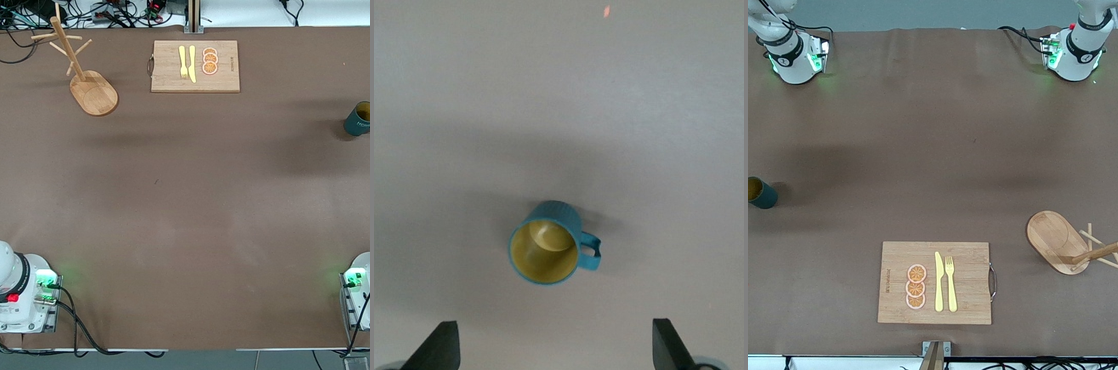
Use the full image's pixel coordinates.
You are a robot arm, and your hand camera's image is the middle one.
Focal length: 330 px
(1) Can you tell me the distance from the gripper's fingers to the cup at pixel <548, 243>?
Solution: 298 mm.
